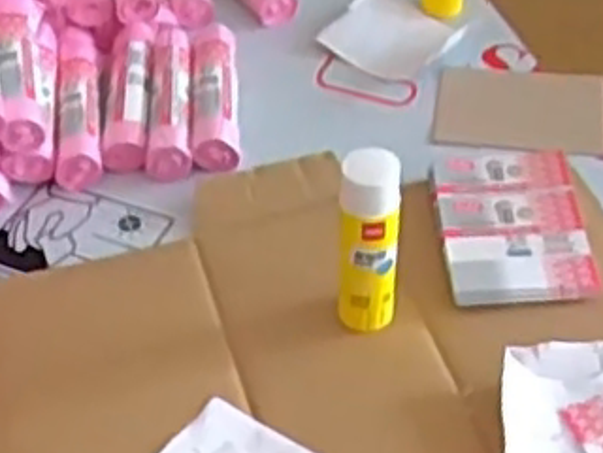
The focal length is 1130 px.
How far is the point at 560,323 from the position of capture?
59.3 cm

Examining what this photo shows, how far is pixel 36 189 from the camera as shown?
69.4 cm

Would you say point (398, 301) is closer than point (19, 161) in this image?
Yes

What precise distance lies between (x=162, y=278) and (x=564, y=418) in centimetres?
23.4

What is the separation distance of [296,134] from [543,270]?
19.0 centimetres

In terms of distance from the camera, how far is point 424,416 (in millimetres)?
563

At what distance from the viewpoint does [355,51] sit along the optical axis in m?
0.774

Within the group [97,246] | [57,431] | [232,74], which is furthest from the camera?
[232,74]

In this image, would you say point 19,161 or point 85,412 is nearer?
point 85,412

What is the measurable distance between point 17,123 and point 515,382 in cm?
31.5

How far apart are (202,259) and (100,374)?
0.321 ft

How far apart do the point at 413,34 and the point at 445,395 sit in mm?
300

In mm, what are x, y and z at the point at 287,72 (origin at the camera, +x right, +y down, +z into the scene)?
(-9, -102, 760)

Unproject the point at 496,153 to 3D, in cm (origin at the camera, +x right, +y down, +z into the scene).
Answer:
(11.8, -4.4, 68.4)

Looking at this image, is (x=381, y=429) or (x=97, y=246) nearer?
(x=381, y=429)

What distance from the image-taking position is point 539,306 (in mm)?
601

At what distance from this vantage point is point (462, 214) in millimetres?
646

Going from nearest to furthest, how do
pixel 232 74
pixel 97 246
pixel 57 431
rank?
1. pixel 57 431
2. pixel 97 246
3. pixel 232 74

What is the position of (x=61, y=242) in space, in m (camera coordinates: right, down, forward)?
(-0.140, 0.010, 0.666)

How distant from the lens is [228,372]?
58.9 cm

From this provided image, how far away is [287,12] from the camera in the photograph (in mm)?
800

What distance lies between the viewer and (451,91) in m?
0.748

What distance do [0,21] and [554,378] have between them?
397 mm
